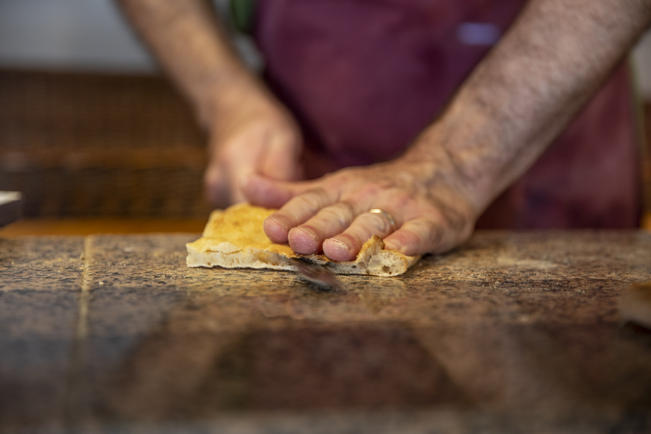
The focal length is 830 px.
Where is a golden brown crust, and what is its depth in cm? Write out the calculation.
Position in the image: (260, 252)
Edge pixels: (186, 245), (413, 264)
Size in pixels = √((413 − 186)² + (264 − 245)²) = 228 px
Real size ≈ 15.0 cm
Distance = focal length × real size / size in pixels = 830 × 15.0 / 228 = 54.6 cm
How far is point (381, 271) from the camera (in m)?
0.539
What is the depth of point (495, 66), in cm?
71.7
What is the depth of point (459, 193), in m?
0.660
